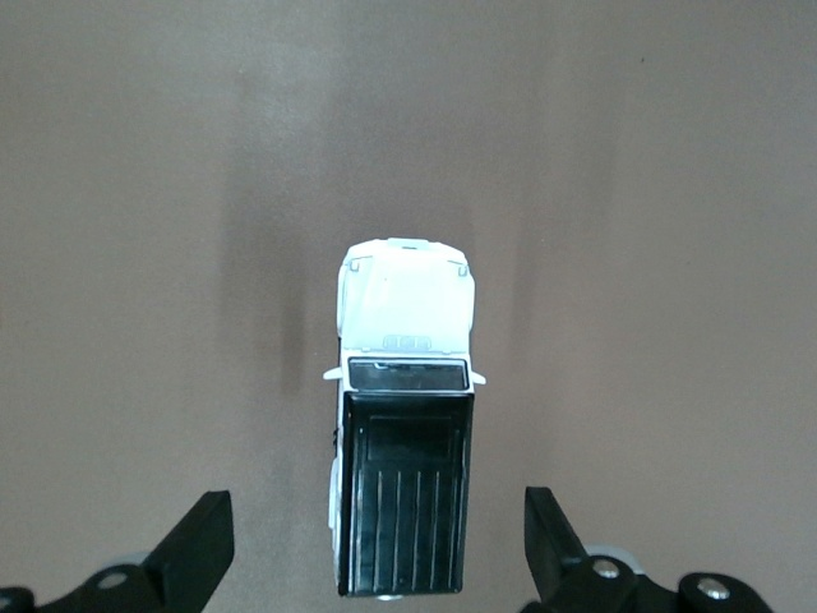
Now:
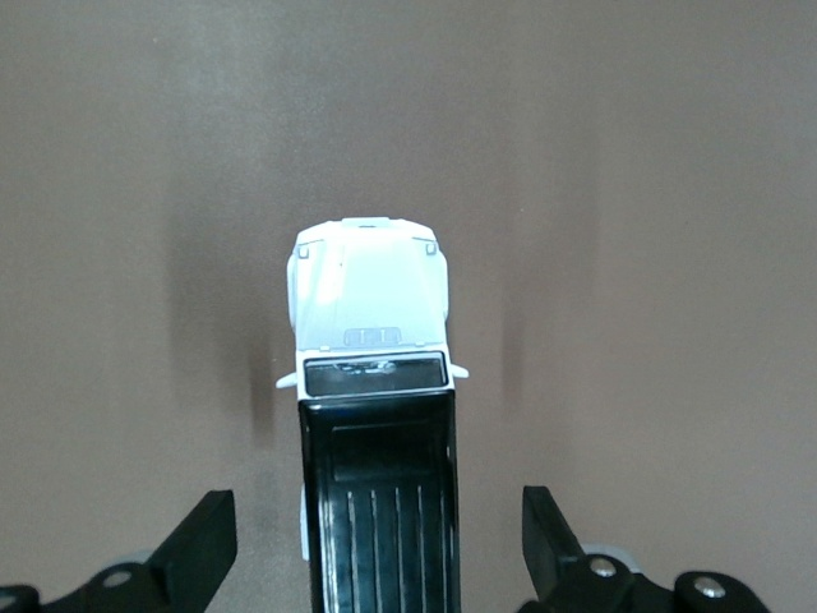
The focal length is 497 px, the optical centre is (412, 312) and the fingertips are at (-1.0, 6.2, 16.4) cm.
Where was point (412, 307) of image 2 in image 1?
[442, 319]
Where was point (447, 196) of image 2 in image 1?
[478, 223]
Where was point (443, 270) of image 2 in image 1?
[471, 289]
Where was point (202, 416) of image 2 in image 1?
[249, 396]
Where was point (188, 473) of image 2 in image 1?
[233, 444]
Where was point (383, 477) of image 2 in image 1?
[408, 461]
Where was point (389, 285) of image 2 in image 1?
[425, 298]
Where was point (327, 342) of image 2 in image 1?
[368, 344]
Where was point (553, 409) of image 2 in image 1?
[556, 410]
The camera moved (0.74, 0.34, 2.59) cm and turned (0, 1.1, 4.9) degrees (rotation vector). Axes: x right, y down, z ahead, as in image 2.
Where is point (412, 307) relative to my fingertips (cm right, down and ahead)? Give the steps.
Same point in image 1: (442, 319)
Lens distortion: small
Corrected for the turn = (442, 319) rotated by (0, -1.1, -4.9) degrees = (433, 317)
Parallax in x = 433 - 412 = 21 px
Pixels from centre = 433 - 412 = 21 px
Depth = (focal length * move right - pixels from centre * move ahead) / parallax = (497 * 0.74 - 21 * 2.59) / 21 = (367.78 - 54.39) / 21 = 313.39 / 21 = 14.9 cm
Right of the camera = (x - centre x) * depth / focal length = (412 - 412) * 14.9 / 497 = 0.0 cm
Down from the camera = (y - centre y) * depth / focal length = (307 - 312) * 14.9 / 497 = -0.1 cm
From the fingertips = (right, down, depth) - fingertips = (0.0, -0.1, 14.9) - (-1.0, 6.2, 16.4) = (1.0, -6.3, -1.5) cm
Would the fingertips close on that exact spot? no
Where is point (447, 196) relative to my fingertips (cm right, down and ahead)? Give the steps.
Same point in image 1: (478, 223)
Lens distortion: small, but the point shifts too little to triangulate reliably
Estimated depth ≈ 18.1 cm
Right of the camera = (x - centre x) * depth / focal length = (447 - 412) * 18.1 / 497 = 1.3 cm
Down from the camera = (y - centre y) * depth / focal length = (196 - 312) * 18.1 / 497 = -4.2 cm
From the fingertips = (right, down, depth) - fingertips = (1.3, -4.2, 18.1) - (-1.0, 6.2, 16.4) = (2.3, -10.4, 1.7) cm
Would the fingertips close on that exact spot? no
